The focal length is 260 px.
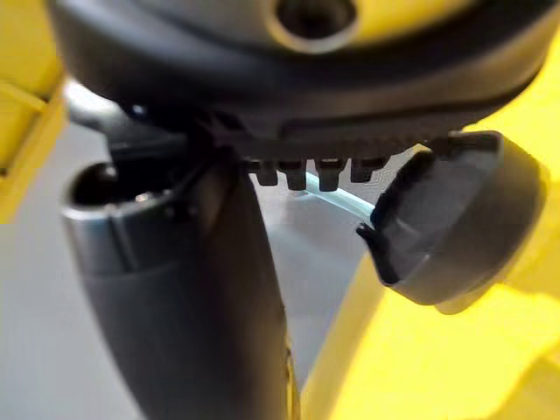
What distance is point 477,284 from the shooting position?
13.2cm

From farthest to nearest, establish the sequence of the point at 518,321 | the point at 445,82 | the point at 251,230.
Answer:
the point at 518,321 > the point at 251,230 > the point at 445,82

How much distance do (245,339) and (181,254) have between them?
2.9 cm

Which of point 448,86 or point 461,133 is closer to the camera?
point 448,86

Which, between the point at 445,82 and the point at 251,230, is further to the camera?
the point at 251,230

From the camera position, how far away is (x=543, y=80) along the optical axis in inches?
6.91

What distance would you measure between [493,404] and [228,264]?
138 millimetres

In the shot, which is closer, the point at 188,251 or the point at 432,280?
the point at 188,251

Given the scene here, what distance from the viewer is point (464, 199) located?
0.414ft

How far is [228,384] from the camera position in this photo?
65 mm

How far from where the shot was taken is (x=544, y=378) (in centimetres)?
10.1

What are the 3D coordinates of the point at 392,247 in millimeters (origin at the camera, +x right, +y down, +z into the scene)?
(60, 19, 149)

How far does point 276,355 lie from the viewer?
80 mm

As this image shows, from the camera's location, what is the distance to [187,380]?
0.061m

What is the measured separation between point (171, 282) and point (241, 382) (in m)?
0.034

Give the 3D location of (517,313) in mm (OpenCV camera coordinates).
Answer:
(109, 47, 123)

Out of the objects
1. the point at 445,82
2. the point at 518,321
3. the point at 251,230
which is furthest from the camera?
the point at 518,321

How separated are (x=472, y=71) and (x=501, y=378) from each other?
0.135 m

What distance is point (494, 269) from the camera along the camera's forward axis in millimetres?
127

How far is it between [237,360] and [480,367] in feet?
0.423

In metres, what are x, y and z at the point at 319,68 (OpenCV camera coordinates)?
(0.006, -0.027, 0.049)

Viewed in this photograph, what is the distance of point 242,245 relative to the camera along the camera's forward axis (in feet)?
0.217

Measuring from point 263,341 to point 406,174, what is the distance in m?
0.133
